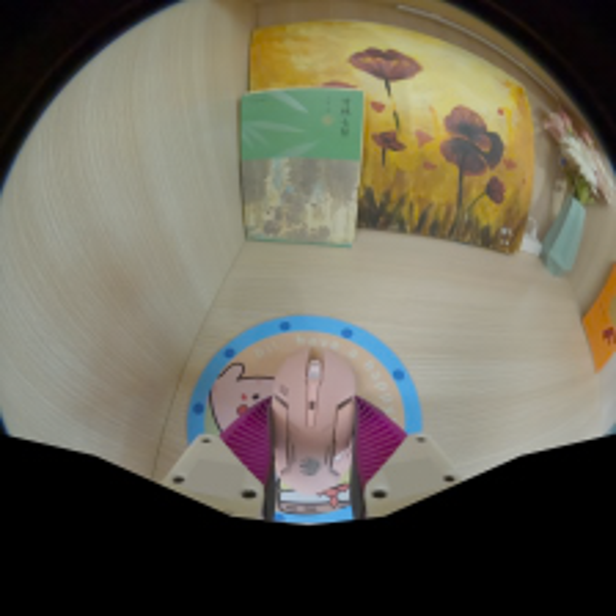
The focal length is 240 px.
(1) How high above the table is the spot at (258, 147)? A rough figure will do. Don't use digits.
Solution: fourteen centimetres
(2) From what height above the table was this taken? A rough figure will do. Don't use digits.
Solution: twenty-one centimetres
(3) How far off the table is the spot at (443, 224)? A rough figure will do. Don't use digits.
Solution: three centimetres
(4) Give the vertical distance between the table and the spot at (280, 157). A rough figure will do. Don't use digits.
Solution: thirteen centimetres
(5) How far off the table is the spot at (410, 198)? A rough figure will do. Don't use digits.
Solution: six centimetres
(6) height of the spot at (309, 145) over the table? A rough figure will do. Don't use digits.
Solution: fourteen centimetres
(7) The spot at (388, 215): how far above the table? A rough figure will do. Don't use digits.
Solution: three centimetres
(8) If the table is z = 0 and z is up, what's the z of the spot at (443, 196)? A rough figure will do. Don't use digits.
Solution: eight centimetres
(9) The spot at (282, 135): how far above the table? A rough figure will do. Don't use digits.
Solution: sixteen centimetres
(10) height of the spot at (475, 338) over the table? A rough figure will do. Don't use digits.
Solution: zero centimetres
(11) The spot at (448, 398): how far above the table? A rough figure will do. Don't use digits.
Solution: zero centimetres
